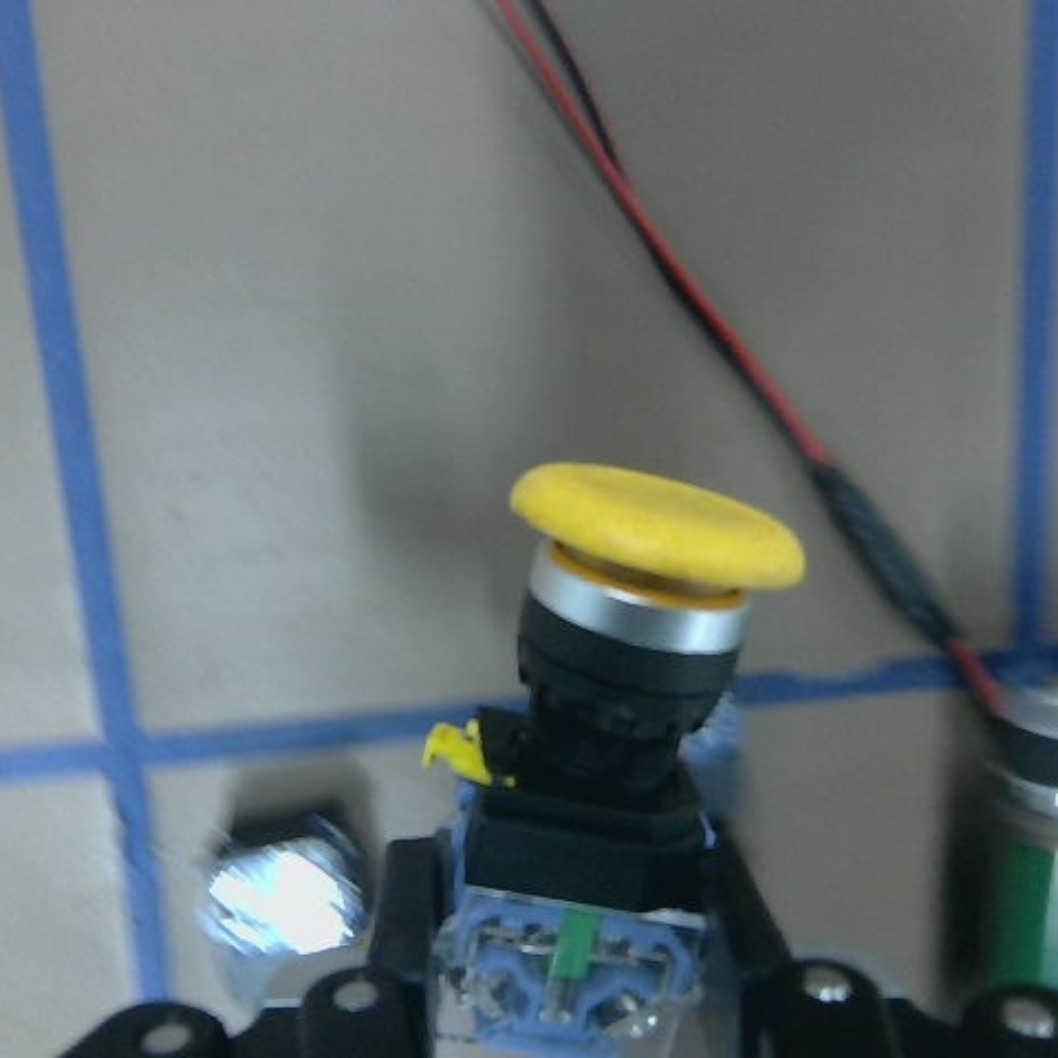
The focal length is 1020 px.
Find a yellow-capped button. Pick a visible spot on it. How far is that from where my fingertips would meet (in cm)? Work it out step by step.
Where the fingertips would meet: pixel (556, 899), depth ~ 16.0 cm
Yellow-capped button: pixel (644, 523), depth ~ 12.7 cm
Ahead = object depth - fingertip depth = 12.7 - 16.0 = -3.3 cm
Right of the fingertips ~ 0.8 cm
Down from the fingertips ~ -5.9 cm
Distance = sqrt(ahead**2 + right**2 + down**2) = sqrt((-3.3)**2 + 0.8**2 + (-5.9)**2) = 6.8 cm
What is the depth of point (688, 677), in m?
0.13
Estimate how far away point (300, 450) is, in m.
0.25
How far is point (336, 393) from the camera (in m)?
0.25
